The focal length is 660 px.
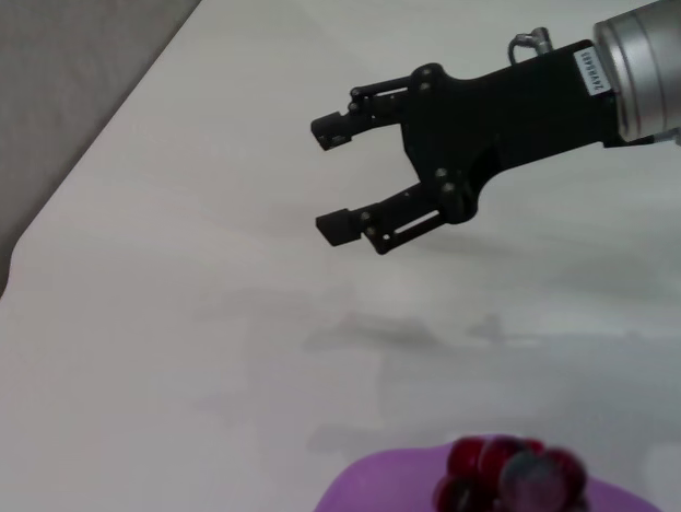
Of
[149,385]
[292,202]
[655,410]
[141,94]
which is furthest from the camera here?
[141,94]

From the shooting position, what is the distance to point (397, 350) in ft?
1.31

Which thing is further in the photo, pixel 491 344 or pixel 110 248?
pixel 110 248

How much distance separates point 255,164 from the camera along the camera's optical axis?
0.52 m

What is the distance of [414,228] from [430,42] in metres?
0.35

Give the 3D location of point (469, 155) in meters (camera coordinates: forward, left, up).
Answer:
(0.273, -0.052, 0.041)

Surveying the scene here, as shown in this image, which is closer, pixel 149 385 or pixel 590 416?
pixel 590 416

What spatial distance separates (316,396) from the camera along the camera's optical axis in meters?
0.39

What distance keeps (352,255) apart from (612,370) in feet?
0.57

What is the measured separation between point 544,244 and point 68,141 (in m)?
0.39

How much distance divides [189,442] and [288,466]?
0.205 ft

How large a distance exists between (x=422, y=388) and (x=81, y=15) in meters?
0.41

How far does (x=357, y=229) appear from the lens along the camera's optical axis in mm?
287

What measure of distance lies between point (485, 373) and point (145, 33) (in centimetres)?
44.5

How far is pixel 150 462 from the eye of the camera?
38.5 cm

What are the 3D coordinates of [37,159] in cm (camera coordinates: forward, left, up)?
(53.1, 24.1, 7.7)

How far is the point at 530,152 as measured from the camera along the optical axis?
274 millimetres

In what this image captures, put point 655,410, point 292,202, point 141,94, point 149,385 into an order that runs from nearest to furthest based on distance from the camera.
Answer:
point 655,410
point 149,385
point 292,202
point 141,94

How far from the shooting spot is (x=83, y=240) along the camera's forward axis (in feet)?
1.67

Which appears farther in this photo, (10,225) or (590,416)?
(10,225)

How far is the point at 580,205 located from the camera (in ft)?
1.45

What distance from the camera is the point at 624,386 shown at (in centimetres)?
36.0

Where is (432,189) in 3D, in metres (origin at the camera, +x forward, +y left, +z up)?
(0.275, -0.038, 0.027)
